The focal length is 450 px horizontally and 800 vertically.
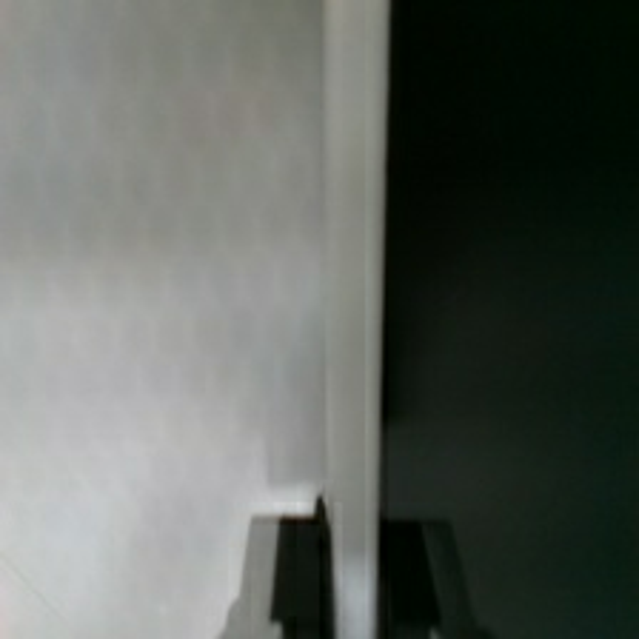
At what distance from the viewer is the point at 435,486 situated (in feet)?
0.409
